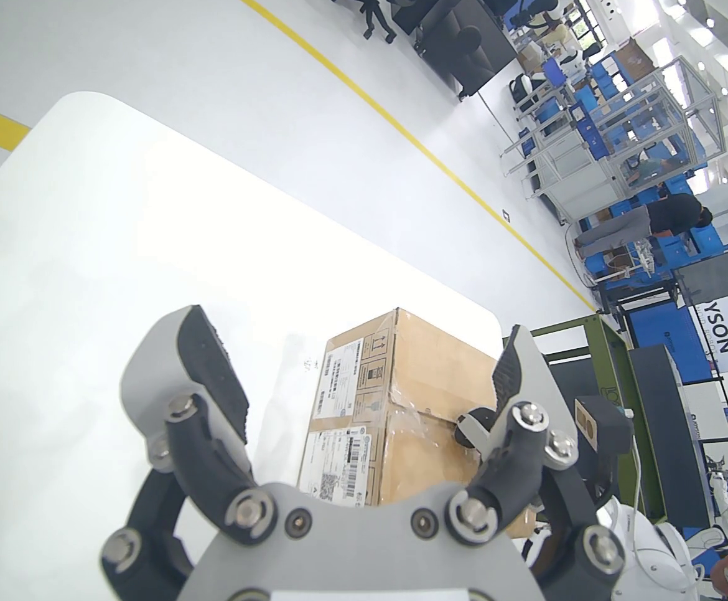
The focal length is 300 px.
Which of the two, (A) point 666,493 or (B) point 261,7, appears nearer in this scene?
(A) point 666,493

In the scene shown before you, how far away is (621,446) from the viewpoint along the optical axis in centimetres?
25.1

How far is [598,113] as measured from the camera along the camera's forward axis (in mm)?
3777

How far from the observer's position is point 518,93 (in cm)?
414.4

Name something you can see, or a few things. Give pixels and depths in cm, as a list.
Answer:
- box (378, 411): 31.4 cm

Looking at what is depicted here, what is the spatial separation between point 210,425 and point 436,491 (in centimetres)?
5.9

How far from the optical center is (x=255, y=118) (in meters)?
1.358

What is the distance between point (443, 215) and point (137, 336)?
2136mm

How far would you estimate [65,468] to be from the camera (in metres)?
0.249

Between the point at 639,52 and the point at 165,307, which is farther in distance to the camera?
the point at 639,52

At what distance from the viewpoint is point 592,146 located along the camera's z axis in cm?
325.7

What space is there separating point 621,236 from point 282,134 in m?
4.463

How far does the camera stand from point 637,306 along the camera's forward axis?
4024 mm

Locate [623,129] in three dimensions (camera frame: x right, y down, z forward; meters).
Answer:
(3.350, -2.223, 3.653)

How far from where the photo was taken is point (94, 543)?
24.2 cm

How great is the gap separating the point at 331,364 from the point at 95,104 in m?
0.472

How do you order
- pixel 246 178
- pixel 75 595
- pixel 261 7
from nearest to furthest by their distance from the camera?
pixel 75 595 < pixel 246 178 < pixel 261 7

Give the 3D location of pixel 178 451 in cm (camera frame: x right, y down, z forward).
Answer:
(-4.4, 3.6, 6.7)
